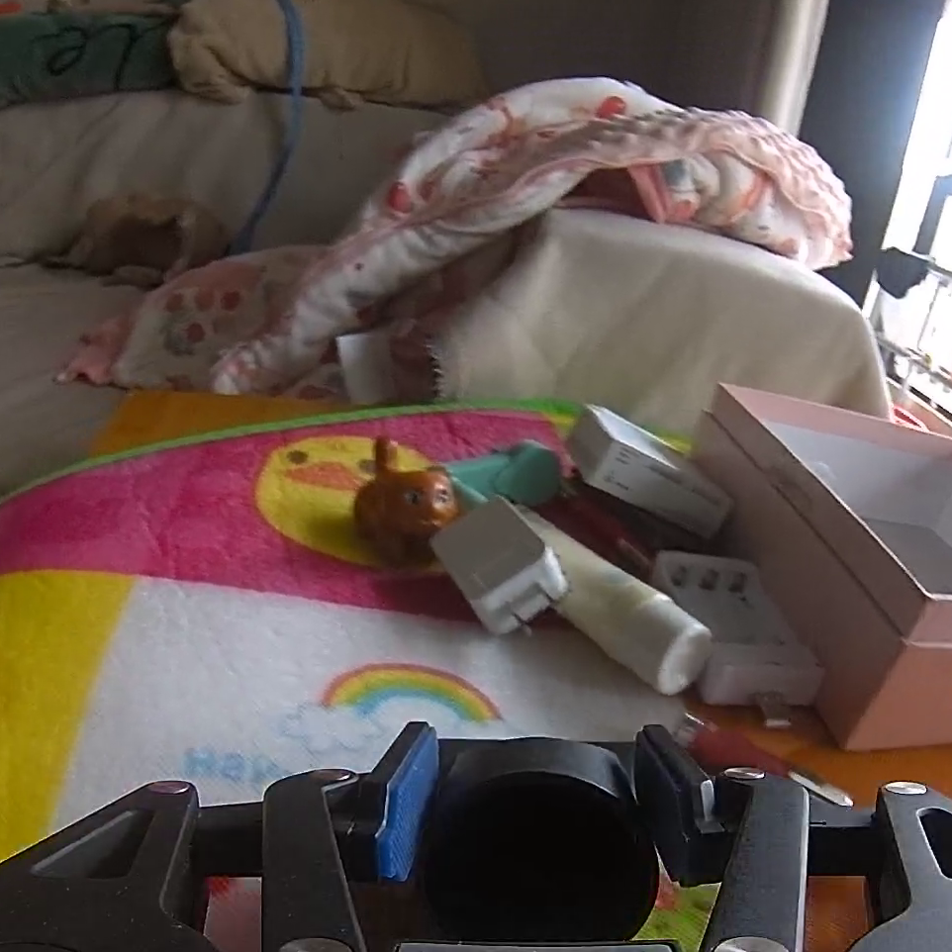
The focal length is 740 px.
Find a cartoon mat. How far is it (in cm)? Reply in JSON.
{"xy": [65, 632], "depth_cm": 20.6}
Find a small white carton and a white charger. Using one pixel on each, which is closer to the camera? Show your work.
Small white carton: pixel (644, 474), depth ≈ 32.5 cm
White charger: pixel (506, 568), depth ≈ 25.6 cm
Depths: 25.6 < 32.5
Closer: white charger
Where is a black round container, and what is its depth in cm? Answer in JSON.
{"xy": [540, 850], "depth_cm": 12.2}
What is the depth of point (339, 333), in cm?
50.2
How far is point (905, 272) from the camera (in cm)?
234.2
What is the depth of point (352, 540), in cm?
29.4
